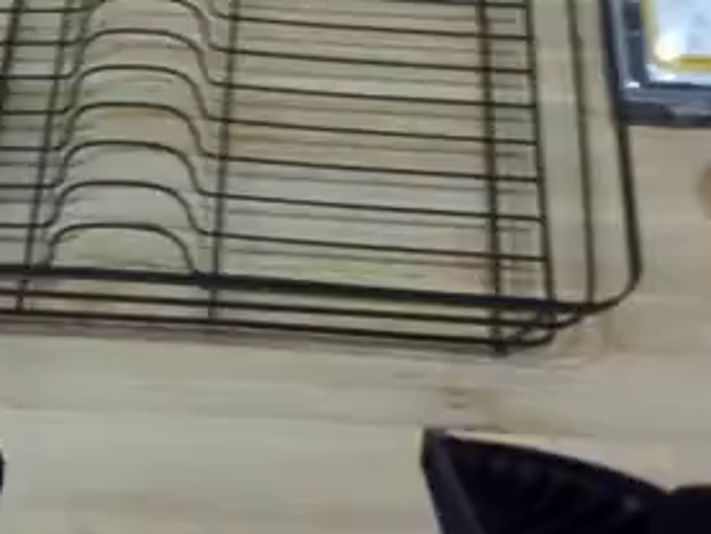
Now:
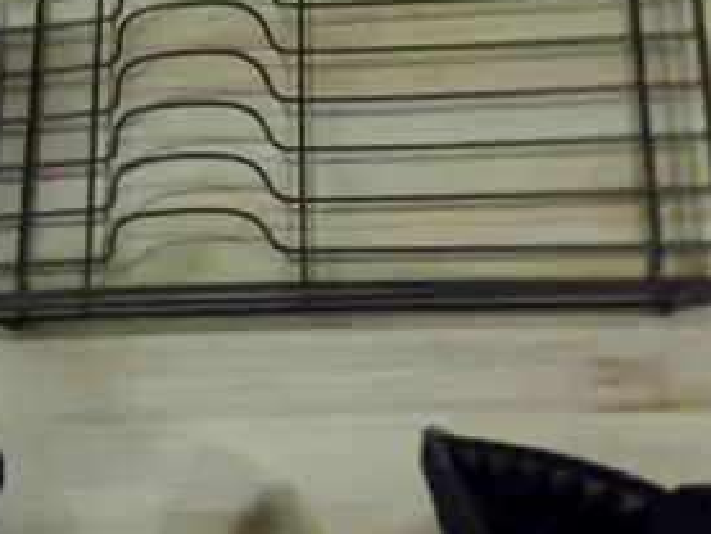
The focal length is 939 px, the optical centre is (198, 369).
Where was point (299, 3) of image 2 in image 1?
[225, 83]
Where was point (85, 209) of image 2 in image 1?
[28, 225]
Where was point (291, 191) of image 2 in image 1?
[207, 226]
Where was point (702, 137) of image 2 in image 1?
[535, 224]
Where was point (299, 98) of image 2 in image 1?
[219, 155]
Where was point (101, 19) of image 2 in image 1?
[58, 76]
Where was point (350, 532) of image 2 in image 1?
[235, 515]
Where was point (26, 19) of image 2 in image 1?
out of view
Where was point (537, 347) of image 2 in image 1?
[400, 373]
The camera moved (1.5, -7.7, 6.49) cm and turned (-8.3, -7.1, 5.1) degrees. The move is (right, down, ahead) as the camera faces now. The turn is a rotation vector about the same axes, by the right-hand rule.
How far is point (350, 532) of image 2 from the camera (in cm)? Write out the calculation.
Match in image 1: (235, 515)
Lens distortion: small
Corrected for the turn = (235, 515) rotated by (8.3, 7.1, -5.1) degrees = (359, 370)
Shift in y = 370 - 532 = -162 px
Pixels from centre = 370 - 369 = 1 px
Depth = (focal length * move down - pixels from centre * move ahead) / shift = (939 * (-7.7) - 1 * 6.49) / (-162) = (-7230.3 - 6.49) / (-162) = -7236.79 / (-162) = 44.7 cm
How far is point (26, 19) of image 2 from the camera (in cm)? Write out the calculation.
Match in image 1: out of view, so can't triangulate
Depth by eye ≈ 53.3 cm
